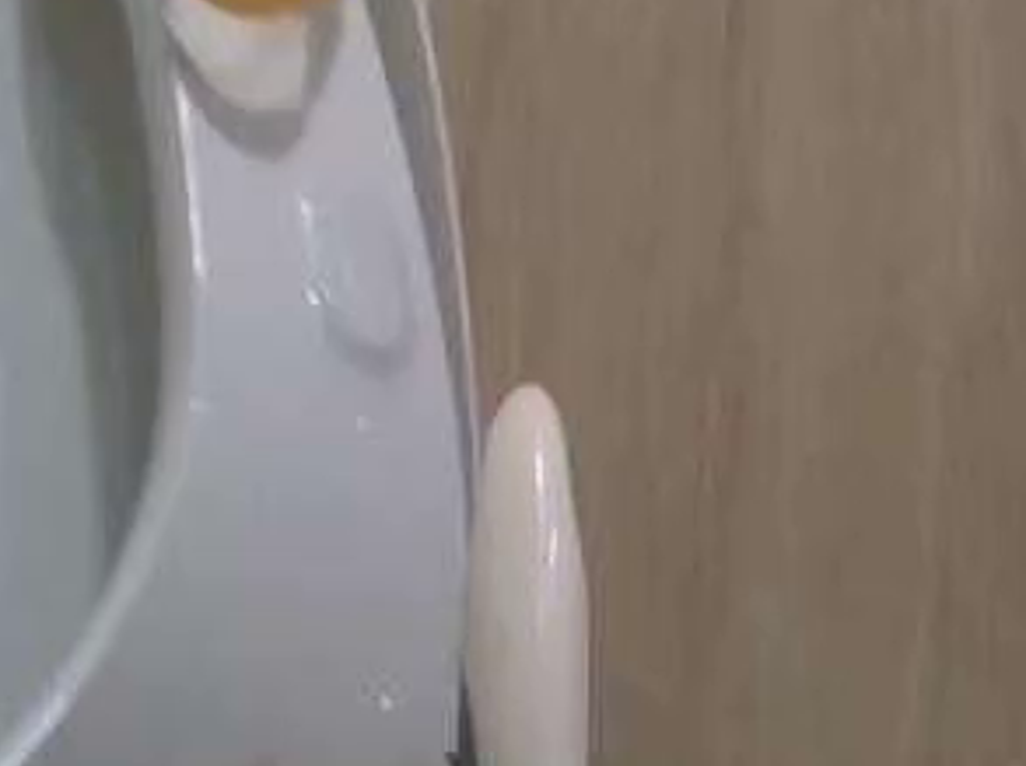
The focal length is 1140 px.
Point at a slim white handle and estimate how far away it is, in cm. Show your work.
Location: (527, 568)
Edge pixels: (467, 678), (586, 678)
Apparent span = 586 − 467 = 119 px
True span ≈ 1.8 cm
Distance from the camera = focal length × true span / apparent span = 1140 × 1.8 / 119 = 17.2 cm
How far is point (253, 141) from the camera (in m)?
0.293
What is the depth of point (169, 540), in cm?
24.2
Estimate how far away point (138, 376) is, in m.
0.273
